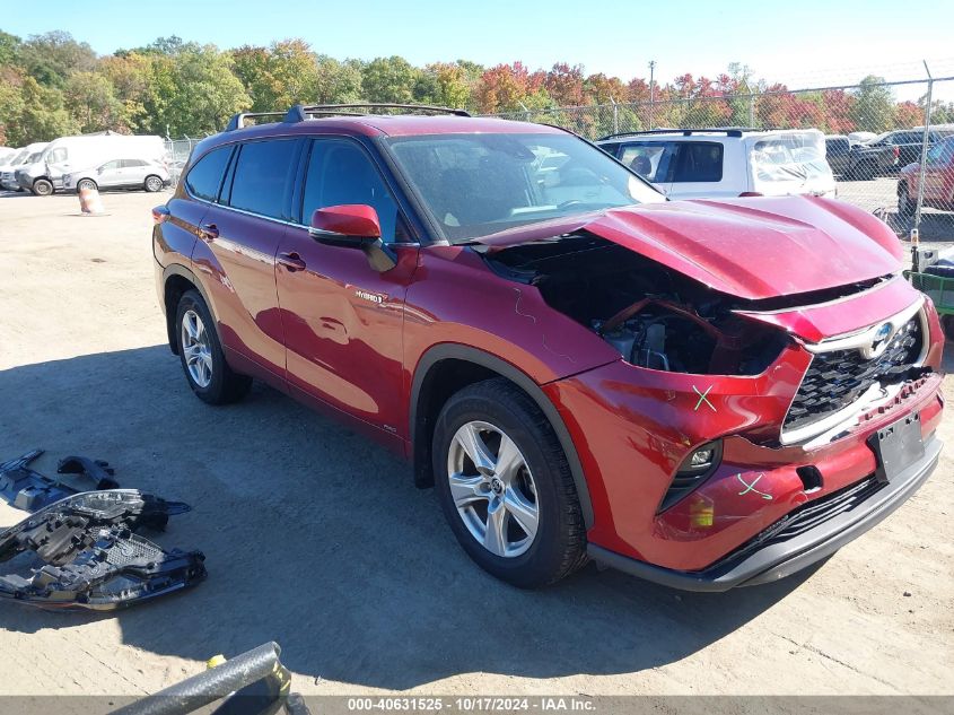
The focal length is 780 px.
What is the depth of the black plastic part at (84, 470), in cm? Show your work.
Edge pixels: (59, 461), (119, 486)
True span ≈ 36.2 cm
Apparent span = √((119 - 59)² + (486 - 461)²) = 65 px
Depth = focal length · true span / apparent span = 780 · 36.2 / 65 = 434.4 cm
